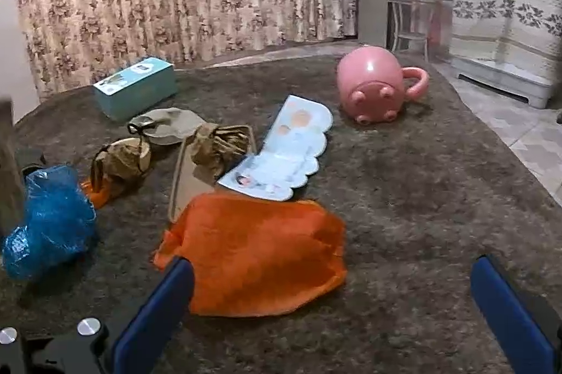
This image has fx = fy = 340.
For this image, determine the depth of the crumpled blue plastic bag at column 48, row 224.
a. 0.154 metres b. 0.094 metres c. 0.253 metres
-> a
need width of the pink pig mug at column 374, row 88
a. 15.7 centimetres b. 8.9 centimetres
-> b
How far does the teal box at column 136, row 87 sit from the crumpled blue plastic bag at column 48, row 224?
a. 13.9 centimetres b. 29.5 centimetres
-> b
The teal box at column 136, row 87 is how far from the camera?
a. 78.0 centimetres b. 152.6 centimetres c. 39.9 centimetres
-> c
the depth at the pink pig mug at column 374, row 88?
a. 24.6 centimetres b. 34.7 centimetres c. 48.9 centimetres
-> b
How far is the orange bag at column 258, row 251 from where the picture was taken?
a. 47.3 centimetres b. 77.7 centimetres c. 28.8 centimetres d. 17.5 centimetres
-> d
